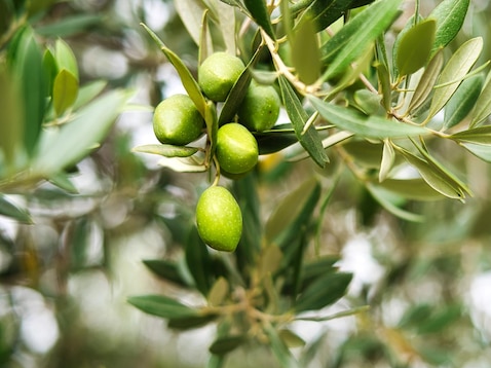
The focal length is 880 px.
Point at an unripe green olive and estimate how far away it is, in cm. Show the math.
Position in the image: (219, 219)
Edge pixels: (212, 186), (226, 251)
Apparent span = √((226 − 212)² + (251 − 186)²) = 66 px
Physical span ≈ 2.3 cm
Distance from the camera = focal length × physical span / apparent span = 880 × 2.3 / 66 = 30.7 cm
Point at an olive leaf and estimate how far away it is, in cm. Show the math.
Position in the image: (365, 121)
Edge pixels: (307, 99), (428, 133)
Apparent span = √((428 − 307)² + (133 − 99)²) = 126 px
Physical span ≈ 4.2 cm
Distance from the camera = focal length × physical span / apparent span = 880 × 4.2 / 126 = 29.3 cm
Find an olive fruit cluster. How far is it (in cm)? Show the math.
Position in the image: (226, 145)
Edge pixels: (218, 248), (220, 52)
Apparent span = √((220 − 218)² + (248 − 52)²) = 196 px
Physical span ≈ 7.0 cm
Distance from the camera = focal length × physical span / apparent span = 880 × 7.0 / 196 = 31.4 cm
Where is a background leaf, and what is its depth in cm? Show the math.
Position in the image: (455, 73)
Edge pixels: (428, 116), (478, 37)
Apparent span = √((478 − 428)² + (116 − 37)²) = 93 px
Physical span ≈ 3.5 cm
Distance from the camera = focal length × physical span / apparent span = 880 × 3.5 / 93 = 33.1 cm
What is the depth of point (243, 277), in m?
0.461
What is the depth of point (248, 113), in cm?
32.7
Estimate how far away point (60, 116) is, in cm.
38.9
